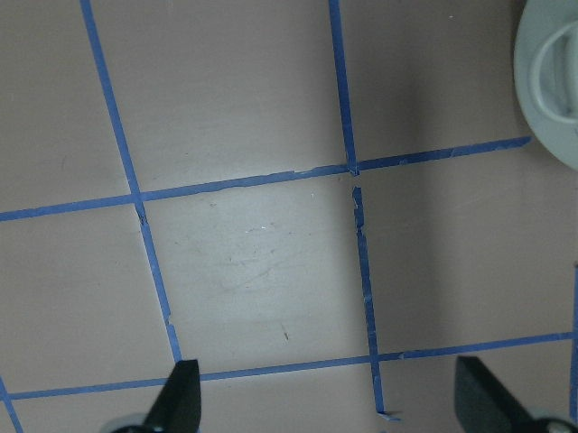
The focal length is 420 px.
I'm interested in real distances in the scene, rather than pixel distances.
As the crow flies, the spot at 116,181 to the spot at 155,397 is 282 mm.
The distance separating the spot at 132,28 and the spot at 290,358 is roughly 405 mm.
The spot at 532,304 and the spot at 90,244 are 513 mm apart.
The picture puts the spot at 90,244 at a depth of 479 mm.
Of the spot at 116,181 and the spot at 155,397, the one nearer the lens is the spot at 116,181.
